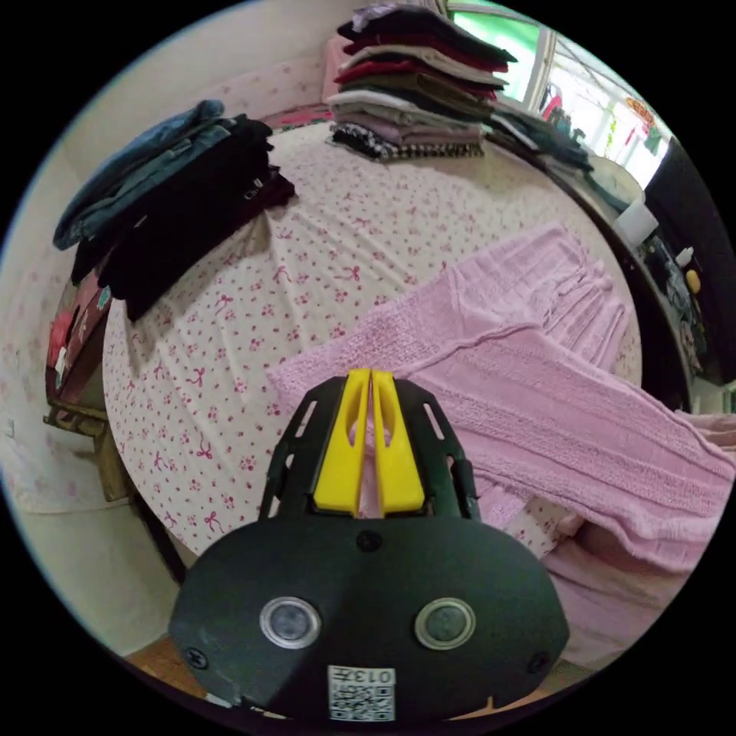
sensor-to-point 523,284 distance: 0.263 metres.
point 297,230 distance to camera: 0.312 metres.
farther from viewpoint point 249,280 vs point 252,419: Point 249,280.
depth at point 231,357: 0.255 metres.
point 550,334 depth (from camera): 0.226 metres.
